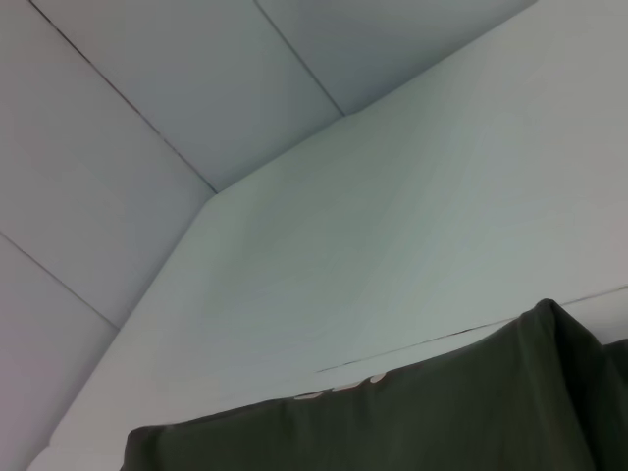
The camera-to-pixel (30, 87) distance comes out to 1053 mm.
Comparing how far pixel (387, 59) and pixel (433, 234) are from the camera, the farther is pixel (387, 59).
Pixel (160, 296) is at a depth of 1011 mm.
